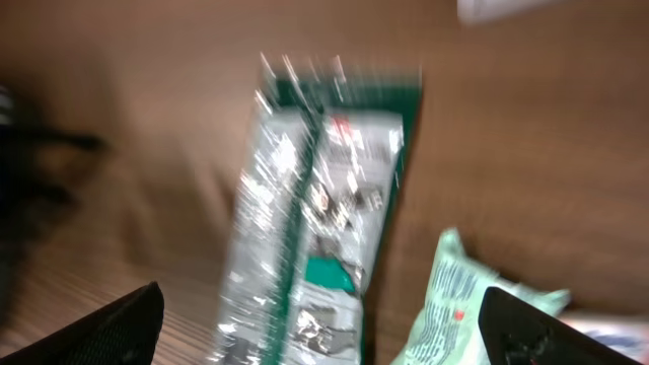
what move, relative to the hand itself, reaches the pale green packet @ (444, 339)
Round it.
0.08 meters right, 0.12 meters down, 0.08 meters forward

